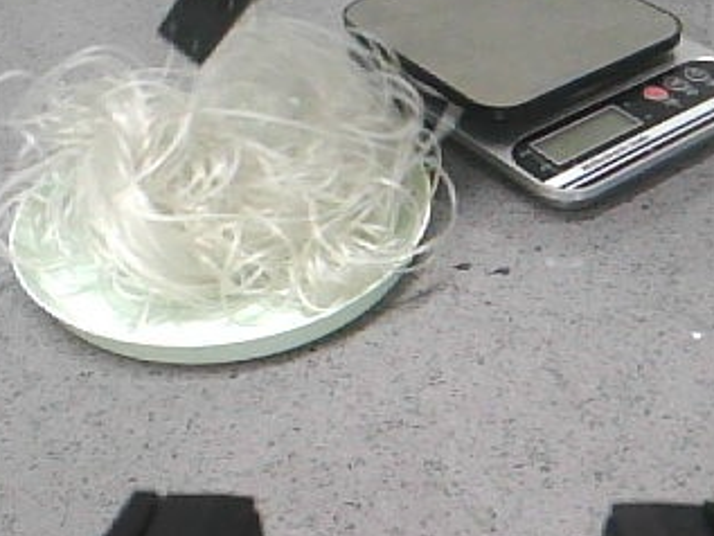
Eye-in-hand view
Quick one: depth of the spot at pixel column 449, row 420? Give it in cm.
The depth is 41.0 cm.
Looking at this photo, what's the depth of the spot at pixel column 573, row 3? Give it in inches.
That's 23.1 in.
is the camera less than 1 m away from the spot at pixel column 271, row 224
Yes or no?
yes
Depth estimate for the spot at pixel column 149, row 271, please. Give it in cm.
Looks like 44.1 cm.
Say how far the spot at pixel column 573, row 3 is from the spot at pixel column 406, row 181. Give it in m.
Estimated: 0.177 m.
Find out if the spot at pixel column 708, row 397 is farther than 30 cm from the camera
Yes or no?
yes
